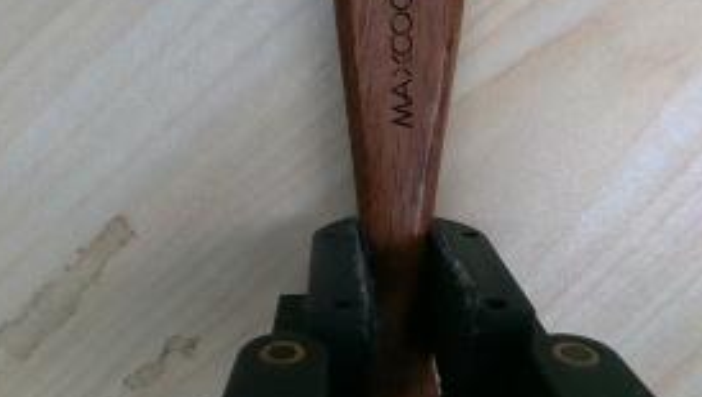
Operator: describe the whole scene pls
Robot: A black two-jaw gripper at the bottom of the frame is closed around a reddish-brown wooden handle that runs up and out of the top of the view. The handle has dark lettering on it, starting "MAXCO" before it gets cut off. Behind it is a pale wood-grain surface with a couple of brownish worn or stained patches on the left.
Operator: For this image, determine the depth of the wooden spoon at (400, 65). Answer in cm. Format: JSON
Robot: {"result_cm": 8.6}
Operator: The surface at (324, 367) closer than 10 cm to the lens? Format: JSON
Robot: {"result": true}
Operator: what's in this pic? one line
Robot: A black gripper holding a brown wooden utensil handle over a pale wood-grain surface.
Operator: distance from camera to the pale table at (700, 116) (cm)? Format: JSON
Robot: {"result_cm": 10.9}
